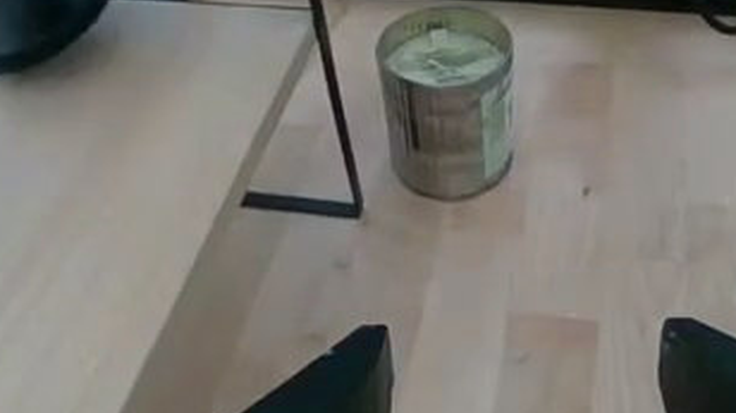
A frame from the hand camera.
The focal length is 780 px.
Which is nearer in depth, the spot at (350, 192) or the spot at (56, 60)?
The spot at (56, 60), by the look of it.
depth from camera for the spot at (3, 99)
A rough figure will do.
Close to 14 inches.
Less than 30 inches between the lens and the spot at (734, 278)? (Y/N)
Y.
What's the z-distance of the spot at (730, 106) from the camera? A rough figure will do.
I'd say 19 inches.
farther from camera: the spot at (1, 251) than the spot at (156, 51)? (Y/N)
N.
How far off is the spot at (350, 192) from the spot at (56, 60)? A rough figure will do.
Best guess: 7 inches.
